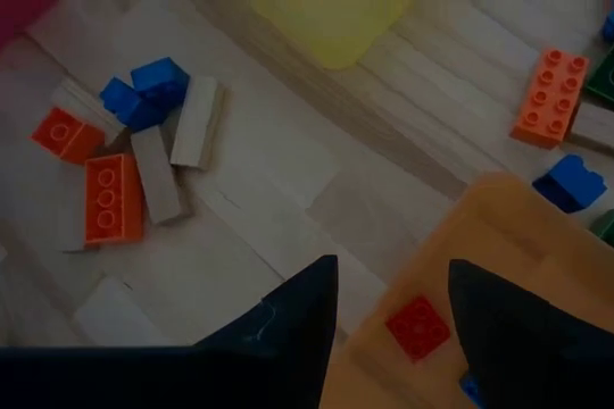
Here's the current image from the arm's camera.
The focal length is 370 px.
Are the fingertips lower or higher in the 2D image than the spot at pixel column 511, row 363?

higher

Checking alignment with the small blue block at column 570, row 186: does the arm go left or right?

right

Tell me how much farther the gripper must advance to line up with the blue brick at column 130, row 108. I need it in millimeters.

185 mm

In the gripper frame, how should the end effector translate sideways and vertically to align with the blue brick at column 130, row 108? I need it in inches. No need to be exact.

left by 7 in, up by 1 in

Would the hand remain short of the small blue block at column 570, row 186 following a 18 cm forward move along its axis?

no

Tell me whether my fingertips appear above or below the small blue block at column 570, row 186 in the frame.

below

